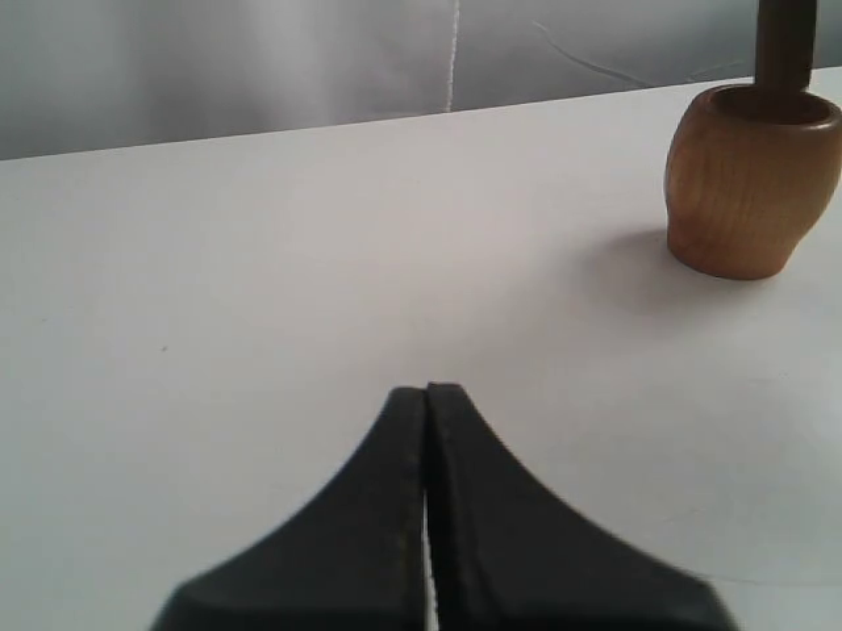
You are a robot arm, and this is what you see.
Q: what sideways move puts the gripper in line with the mortar at x=750, y=179 (millimeters)? No need to be exact. Number only. Use signs: + is right.
A: +176
Q: how far do the fingers have to go forward to get to the mortar at x=750, y=179
Answer in millimeters. No need to be exact. Number only.
A: 248
